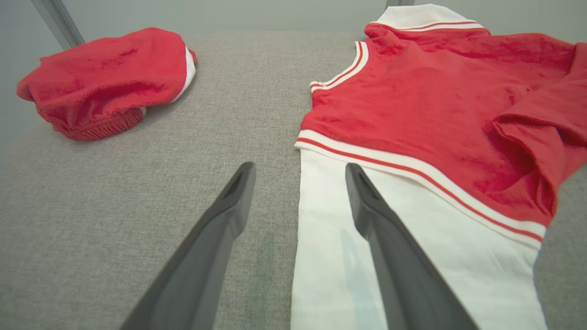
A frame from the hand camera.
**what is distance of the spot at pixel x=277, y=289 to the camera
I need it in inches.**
4.7 inches

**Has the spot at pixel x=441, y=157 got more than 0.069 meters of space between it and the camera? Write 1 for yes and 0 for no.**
1

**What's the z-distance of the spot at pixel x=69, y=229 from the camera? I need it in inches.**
5.5 inches

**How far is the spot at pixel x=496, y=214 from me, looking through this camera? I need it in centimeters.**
13.2 centimeters

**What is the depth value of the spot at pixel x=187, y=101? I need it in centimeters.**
22.2 centimeters

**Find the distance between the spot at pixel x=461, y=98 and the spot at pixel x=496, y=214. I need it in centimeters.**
10.4 centimeters

